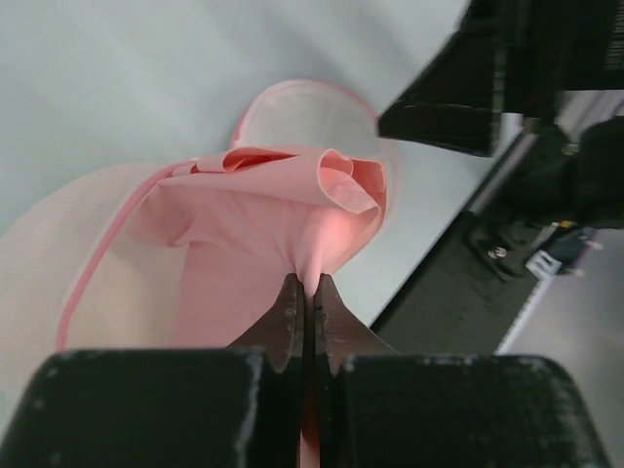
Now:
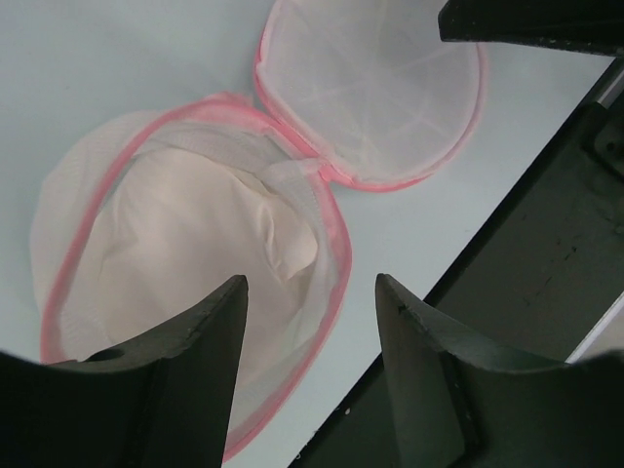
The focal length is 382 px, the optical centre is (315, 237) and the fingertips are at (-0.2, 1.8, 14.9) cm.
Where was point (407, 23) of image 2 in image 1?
[344, 135]
